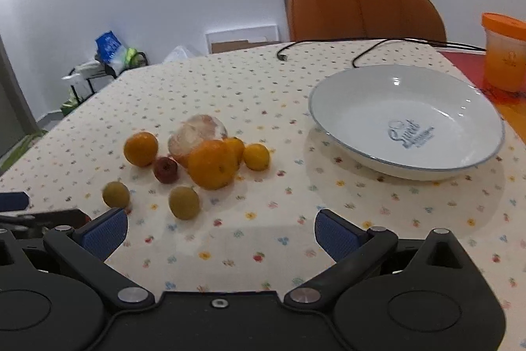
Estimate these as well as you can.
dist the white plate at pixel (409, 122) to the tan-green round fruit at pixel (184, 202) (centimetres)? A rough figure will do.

about 24 centimetres

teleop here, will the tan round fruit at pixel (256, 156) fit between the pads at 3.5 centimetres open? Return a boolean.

true

